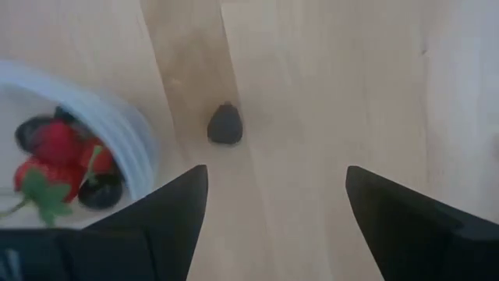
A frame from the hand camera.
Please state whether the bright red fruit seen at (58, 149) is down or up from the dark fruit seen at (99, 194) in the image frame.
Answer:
up
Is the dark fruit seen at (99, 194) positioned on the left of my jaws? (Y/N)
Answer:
Y.
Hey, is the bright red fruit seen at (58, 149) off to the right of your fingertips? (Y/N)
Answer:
N.
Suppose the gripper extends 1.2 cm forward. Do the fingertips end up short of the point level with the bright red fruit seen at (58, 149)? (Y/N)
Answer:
Y.
